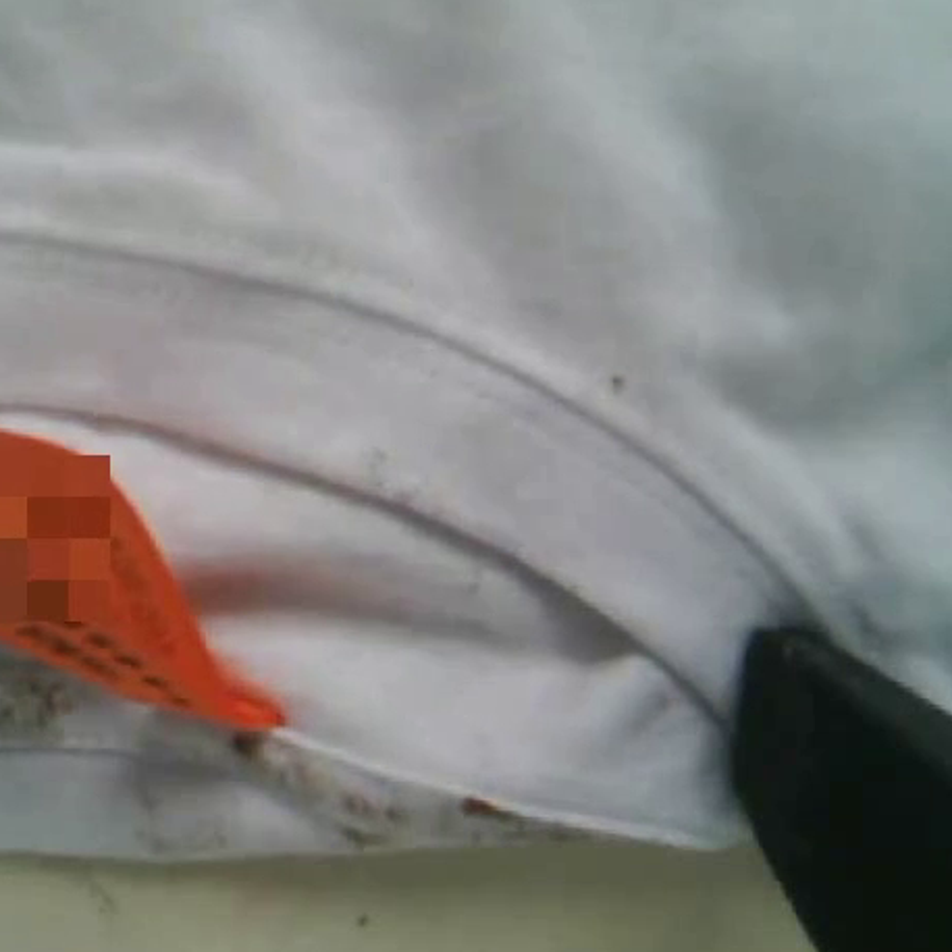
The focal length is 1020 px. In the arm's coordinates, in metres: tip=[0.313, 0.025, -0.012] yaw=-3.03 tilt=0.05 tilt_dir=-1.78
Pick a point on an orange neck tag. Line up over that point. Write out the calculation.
Orange neck tag: pixel (40, 566)
Where the gripper would land: (340, 708)
Error right in the picture: about -0.030 m
Error up in the picture: about 0.022 m
Picture right, in the arm's axes = (cos(yaw), sin(yaw)) = (cos(-3.03), sin(-3.03)) = (-0.994, -0.111)
Picture up, in the arm's axes = (-sin(yaw), cos(yaw)) = (0.111, -0.994)
Move = error right * picture right + error up * picture up = -0.030 * (-0.994, -0.111) + 0.022 * (0.111, -0.994) = (0.032, -0.019) m
Goal = tip + move = (0.313, 0.025) + (0.032, -0.019) = (0.345, 0.006) m
Length of the move = sqrt(0.032^2 + (-0.019)^2) = 0.037 m
Lined up before moving (within 0.02 m)? 0.037 >= 0.02, so no
